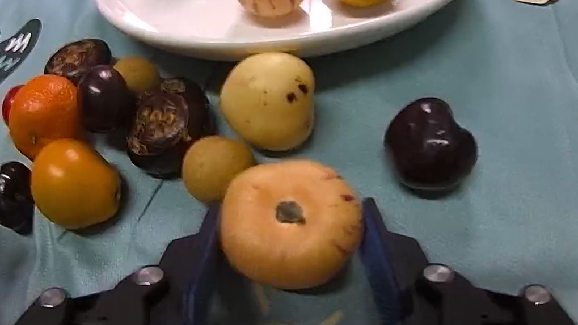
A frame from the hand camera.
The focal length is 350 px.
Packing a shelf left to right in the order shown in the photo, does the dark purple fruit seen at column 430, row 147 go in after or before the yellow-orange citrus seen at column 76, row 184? After
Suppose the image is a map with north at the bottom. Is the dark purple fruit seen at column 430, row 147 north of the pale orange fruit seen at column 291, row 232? No
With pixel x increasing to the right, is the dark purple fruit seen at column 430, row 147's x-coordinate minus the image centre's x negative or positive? Positive
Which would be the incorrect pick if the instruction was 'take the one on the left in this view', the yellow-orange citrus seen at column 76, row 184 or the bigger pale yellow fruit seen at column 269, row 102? The bigger pale yellow fruit
